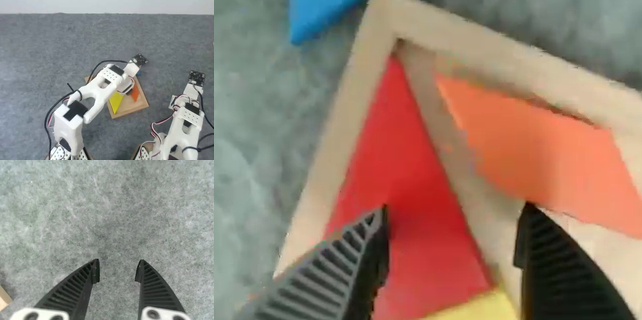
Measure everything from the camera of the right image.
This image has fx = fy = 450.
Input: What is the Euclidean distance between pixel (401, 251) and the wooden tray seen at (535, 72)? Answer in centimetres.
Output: Approx. 6 cm
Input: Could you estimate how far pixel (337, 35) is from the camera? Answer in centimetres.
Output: Approx. 13 cm
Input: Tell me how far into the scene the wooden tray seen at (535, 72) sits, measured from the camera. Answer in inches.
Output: Approx. 5 in
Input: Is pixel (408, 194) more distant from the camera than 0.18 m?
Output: No
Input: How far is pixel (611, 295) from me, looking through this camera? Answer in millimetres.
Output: Approx. 90 mm
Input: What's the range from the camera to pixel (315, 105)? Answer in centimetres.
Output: Approx. 13 cm
